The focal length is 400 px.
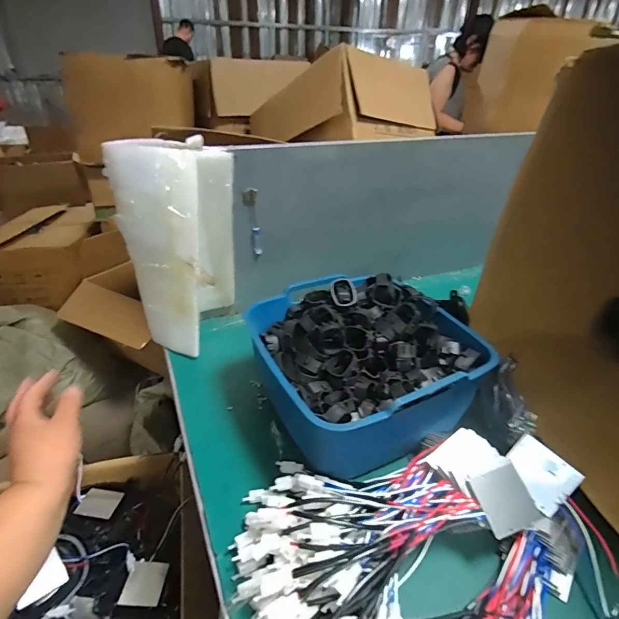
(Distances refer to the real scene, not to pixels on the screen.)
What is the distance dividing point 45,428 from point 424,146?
0.820 meters

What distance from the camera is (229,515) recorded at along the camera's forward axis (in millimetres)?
493

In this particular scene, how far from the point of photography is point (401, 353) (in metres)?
0.598

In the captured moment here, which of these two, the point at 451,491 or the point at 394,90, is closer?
the point at 451,491

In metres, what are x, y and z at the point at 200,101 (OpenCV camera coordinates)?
(-0.444, -0.852, 1.651)

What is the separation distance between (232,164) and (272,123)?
97.0 centimetres

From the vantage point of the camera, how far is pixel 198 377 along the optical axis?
0.699m

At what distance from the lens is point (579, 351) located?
2.465 feet

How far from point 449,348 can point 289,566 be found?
13.08 inches

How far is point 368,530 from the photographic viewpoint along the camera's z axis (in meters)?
0.425

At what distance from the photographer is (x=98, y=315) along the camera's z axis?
5.678 feet

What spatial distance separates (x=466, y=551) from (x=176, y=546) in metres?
0.506

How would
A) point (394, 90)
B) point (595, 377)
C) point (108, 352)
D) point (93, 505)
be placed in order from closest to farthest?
point (595, 377) → point (93, 505) → point (394, 90) → point (108, 352)

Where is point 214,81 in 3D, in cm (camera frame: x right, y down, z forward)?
(-37.4, -90.2, 159.4)

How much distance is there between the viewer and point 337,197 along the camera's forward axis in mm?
848

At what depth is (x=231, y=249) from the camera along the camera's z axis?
786 millimetres

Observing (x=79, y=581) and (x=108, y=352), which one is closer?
(x=79, y=581)

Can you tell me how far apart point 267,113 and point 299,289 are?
3.684 ft

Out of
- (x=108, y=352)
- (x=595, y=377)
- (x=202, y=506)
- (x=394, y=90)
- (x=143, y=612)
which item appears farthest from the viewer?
(x=108, y=352)

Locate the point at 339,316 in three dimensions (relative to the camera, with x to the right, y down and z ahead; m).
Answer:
(0.047, 0.011, 0.630)

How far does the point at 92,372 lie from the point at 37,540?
1.349m

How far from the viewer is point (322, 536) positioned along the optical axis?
0.410m

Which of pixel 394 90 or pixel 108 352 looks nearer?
pixel 394 90
